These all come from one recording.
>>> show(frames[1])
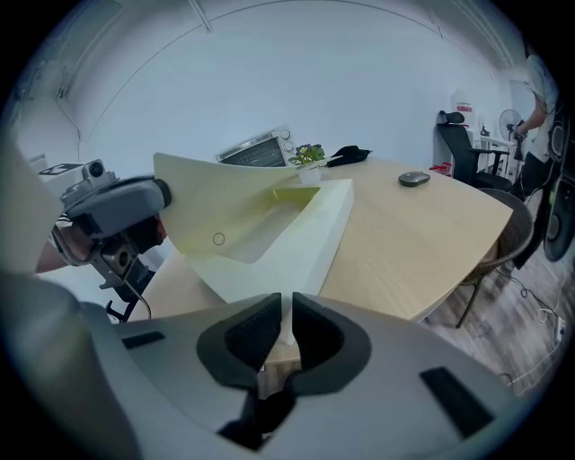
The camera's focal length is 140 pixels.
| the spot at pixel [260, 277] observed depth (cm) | 13 |
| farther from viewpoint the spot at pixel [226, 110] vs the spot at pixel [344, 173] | spot at pixel [226, 110] |
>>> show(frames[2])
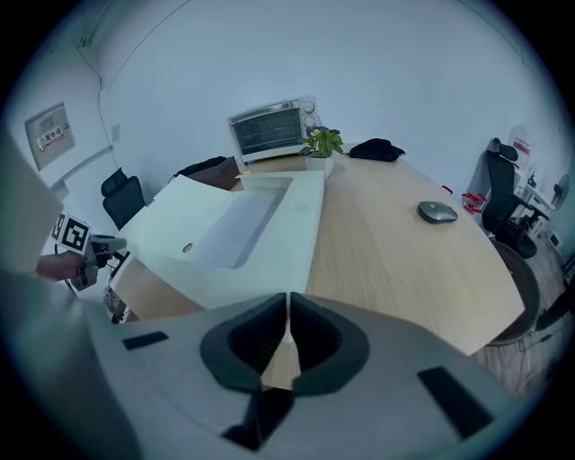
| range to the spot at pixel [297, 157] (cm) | 61 |
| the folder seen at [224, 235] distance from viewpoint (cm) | 27 |
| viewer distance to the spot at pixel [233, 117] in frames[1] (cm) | 70 |
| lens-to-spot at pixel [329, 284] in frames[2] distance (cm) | 16 |
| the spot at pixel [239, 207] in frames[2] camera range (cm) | 34 |
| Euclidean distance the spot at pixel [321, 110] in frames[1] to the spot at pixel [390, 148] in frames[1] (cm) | 68 |
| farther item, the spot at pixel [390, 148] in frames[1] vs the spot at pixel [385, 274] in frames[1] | spot at pixel [390, 148] in frames[1] |
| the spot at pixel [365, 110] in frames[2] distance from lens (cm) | 58 |
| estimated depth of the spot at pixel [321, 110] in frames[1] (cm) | 73 |
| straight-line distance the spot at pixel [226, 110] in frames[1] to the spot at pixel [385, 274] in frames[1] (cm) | 110 |
